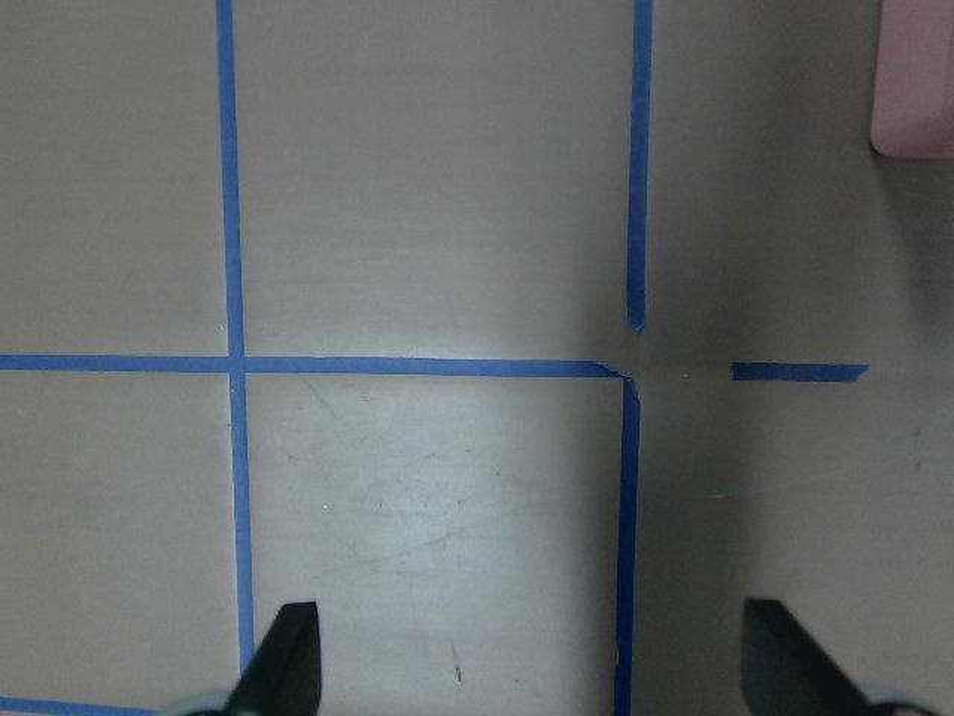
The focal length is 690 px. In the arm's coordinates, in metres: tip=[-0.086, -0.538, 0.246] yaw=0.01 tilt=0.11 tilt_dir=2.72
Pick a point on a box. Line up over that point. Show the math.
Box: at (917, 90)
Where the gripper would land: (547, 427)
Offset right in the image: about 0.176 m
Offset up in the image: about 0.168 m
Image right, in the arm's axes = (cos(yaw), sin(yaw)) = (cos(0.01), sin(0.01)) = (1.000, 0.010)
Image up, in the arm's axes = (-sin(yaw), cos(yaw)) = (-0.010, 1.000)
Move = offset right * image right + offset up * image up = 0.176 * (1.000, 0.010) + 0.168 * (-0.010, 1.000) = (0.174, 0.170) m
New position = tip + move = (-0.086, -0.538) + (0.174, 0.170) = (0.088, -0.368) m
Distance to move = sqrt(0.174^2 + 0.170^2) = 0.243 m
Lined up before moving (within 0.02 m)? 0.243 >= 0.02, so no
